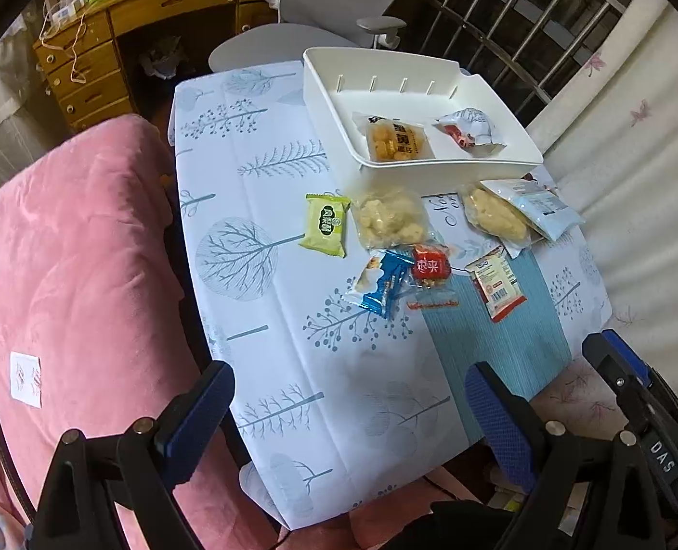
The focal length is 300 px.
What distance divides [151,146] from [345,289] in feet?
1.998

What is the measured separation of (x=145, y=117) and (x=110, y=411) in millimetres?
1350

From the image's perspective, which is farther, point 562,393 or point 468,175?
point 562,393

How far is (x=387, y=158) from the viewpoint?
0.341 metres

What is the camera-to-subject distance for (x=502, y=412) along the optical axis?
0.076 meters

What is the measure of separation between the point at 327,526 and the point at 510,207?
44.0cm

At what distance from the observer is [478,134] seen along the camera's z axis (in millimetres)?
374

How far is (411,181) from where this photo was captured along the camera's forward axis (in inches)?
12.55

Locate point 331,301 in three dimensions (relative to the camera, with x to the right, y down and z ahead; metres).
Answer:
(-0.008, 0.027, 0.307)

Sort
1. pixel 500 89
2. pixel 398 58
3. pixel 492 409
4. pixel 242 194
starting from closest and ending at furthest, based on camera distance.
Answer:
pixel 492 409, pixel 242 194, pixel 398 58, pixel 500 89

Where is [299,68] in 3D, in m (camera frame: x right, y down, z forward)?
(-0.074, -0.372, 0.440)

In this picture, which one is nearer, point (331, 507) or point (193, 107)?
point (331, 507)

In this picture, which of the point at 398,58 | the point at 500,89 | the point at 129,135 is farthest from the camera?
the point at 500,89

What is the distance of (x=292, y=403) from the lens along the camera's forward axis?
0.870 feet

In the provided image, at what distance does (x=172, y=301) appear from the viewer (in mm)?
506

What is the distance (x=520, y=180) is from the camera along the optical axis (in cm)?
37.6

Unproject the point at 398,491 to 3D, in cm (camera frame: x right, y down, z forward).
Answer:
(6.3, 23.4, 25.4)

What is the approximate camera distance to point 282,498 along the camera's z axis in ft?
0.750

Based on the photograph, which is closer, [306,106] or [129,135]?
[306,106]

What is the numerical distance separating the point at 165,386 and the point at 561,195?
79.8 centimetres

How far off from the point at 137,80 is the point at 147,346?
4.377ft

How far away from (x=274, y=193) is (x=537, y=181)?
47.0cm

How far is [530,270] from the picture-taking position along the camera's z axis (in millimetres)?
377
